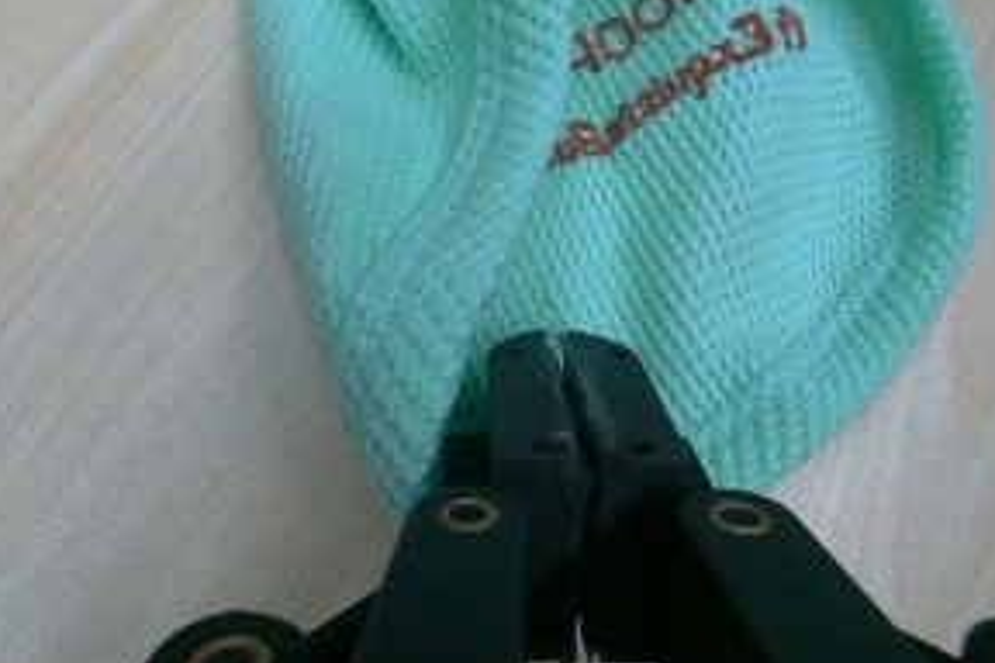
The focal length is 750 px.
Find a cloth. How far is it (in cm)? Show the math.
Pixel: (627, 136)
Endpoints: (291, 222), (975, 222)
Apparent size = 975 − 291 = 684 px
True size ≈ 10.9 cm
Depth = focal length × true size ÷ apparent size = 750 × 10.9 ÷ 684 = 12.0 cm
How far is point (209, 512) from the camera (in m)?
0.10
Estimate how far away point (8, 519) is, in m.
0.10
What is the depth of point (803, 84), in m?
0.12
